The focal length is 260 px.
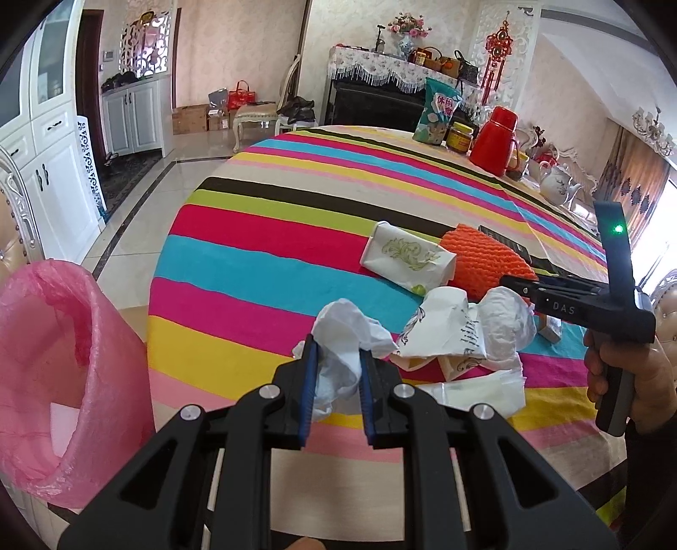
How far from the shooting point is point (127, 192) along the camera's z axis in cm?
167.7

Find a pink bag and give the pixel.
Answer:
(64,322)

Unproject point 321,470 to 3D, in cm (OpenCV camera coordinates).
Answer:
(-1.0, 12.2, 13.3)

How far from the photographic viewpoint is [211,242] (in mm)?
265

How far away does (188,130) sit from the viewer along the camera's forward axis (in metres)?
2.885

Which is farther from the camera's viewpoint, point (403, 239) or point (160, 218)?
point (160, 218)

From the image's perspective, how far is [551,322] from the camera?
23.9 cm

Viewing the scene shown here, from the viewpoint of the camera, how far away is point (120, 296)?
1.016 meters

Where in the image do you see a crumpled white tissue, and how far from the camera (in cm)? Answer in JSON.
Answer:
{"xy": [345, 334], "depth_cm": 11.0}

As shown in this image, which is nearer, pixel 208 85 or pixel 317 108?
pixel 317 108

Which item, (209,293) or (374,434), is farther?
(209,293)

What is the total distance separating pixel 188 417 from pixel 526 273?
0.302m

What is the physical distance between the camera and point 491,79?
169.7cm

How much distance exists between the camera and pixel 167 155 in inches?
90.99

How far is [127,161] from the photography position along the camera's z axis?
6.835ft

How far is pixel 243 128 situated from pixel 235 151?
44.6 centimetres

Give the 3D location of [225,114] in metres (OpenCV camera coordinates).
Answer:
(-1.598, -2.334, 2.942)

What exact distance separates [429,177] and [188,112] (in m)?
3.830

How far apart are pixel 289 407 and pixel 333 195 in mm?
347

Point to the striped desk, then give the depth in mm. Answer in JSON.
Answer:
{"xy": [262, 246], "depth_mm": 274}
